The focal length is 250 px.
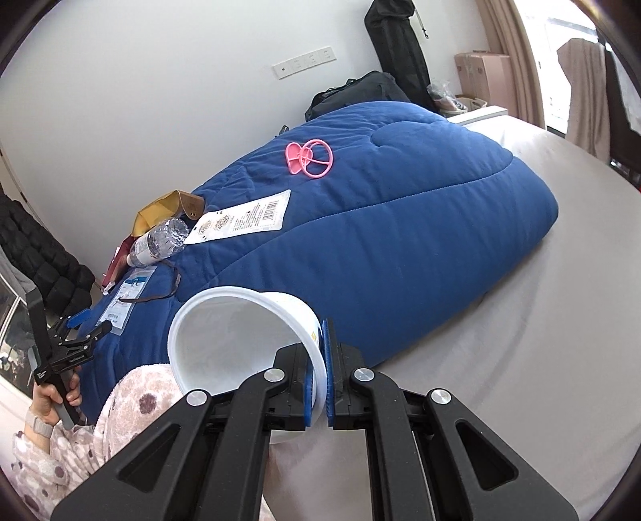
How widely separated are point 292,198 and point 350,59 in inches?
48.66

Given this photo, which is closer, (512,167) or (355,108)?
(512,167)

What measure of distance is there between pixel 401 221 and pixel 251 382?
0.229m

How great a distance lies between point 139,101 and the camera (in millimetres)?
828

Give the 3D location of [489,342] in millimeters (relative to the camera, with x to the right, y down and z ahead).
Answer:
(218, 92, 243)

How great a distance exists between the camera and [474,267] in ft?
0.757

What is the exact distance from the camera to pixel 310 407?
0.071 meters

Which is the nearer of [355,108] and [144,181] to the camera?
[355,108]

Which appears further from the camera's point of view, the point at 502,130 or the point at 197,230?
the point at 502,130

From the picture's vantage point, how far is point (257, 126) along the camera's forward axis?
1126 millimetres

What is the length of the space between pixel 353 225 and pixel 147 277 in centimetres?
36.8

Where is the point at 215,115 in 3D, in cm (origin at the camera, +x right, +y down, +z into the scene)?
(-52.7, -81.1, 103.0)

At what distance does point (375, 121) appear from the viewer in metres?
0.413

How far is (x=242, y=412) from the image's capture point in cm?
6.0

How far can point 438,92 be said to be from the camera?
38.15 inches

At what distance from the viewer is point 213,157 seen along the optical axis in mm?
1177

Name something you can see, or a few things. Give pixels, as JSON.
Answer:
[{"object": "white paper cup", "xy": [240, 336]}]

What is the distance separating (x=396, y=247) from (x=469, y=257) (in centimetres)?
8.6
